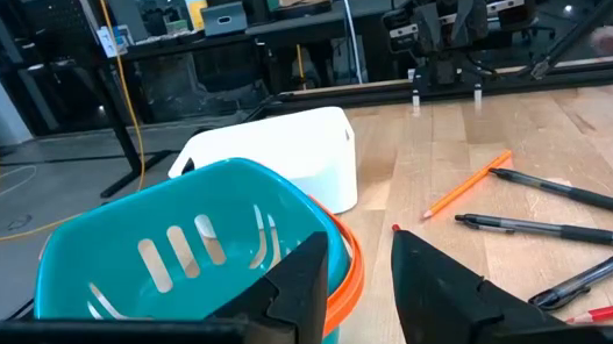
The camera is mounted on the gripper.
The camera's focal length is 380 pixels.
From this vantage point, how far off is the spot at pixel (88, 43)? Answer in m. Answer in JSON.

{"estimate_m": 2.20}

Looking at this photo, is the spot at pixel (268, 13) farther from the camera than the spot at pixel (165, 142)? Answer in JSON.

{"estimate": false}

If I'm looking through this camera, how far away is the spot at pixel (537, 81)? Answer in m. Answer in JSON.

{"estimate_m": 0.63}

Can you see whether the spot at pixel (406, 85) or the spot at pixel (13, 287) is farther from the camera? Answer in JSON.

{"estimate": "spot at pixel (13, 287)"}

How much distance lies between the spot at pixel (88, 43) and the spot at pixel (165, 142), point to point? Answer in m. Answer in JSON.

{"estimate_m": 1.33}

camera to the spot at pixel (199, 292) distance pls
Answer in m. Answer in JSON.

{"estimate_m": 0.34}

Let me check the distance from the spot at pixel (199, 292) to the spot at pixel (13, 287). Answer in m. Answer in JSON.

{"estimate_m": 2.21}

